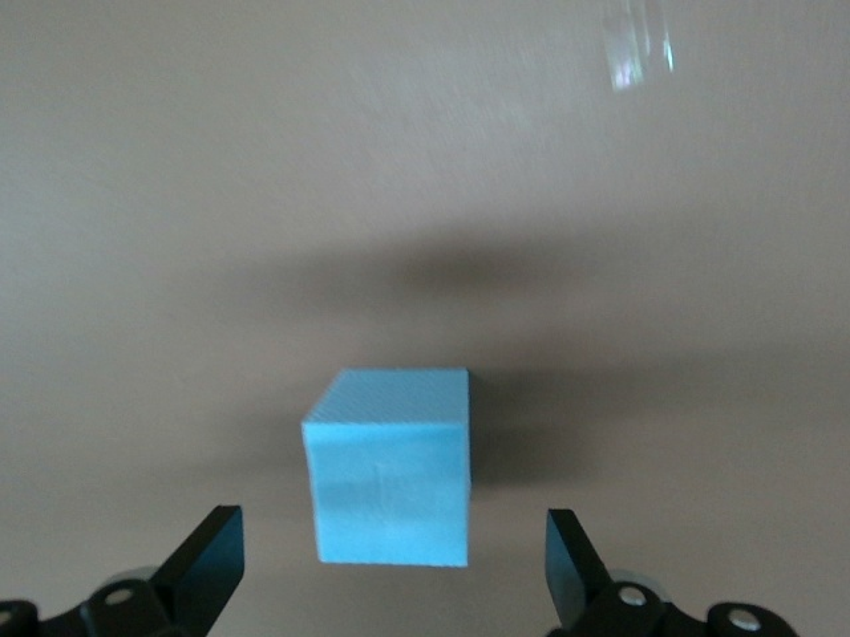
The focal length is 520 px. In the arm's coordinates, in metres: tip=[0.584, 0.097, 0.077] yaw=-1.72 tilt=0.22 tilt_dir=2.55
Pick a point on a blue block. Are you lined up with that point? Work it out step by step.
Blue block: pixel (388, 466)
Where the gripper would land: (406, 476)
Gap right in the image ≈ -0.007 m
Gap up in the image ≈ 0.004 m
Image right, in the arm's axes = (cos(yaw), sin(yaw)) = (cos(-1.72), sin(-1.72)) = (-0.149, -0.989)
Image up, in the arm's axes = (-sin(yaw), cos(yaw)) = (0.989, -0.149)
Move = gap right * image right + gap up * image up = -0.007 * (-0.149, -0.989) + 0.004 * (0.989, -0.149) = (0.005, 0.006) m
Goal = tip + move = (0.584, 0.097) + (0.005, 0.006) = (0.589, 0.103) m
Distance to move = sqrt(0.005^2 + 0.006^2) = 0.008 m
Lined up (within 0.02 m)? 0.008 < 0.02, so yes
